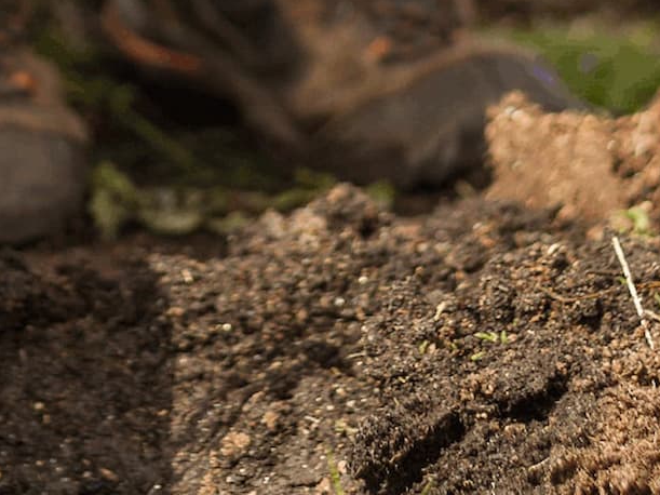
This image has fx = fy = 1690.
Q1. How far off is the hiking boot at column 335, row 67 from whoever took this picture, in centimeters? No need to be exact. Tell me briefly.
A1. The hiking boot at column 335, row 67 has a depth from the camera of 93 cm.

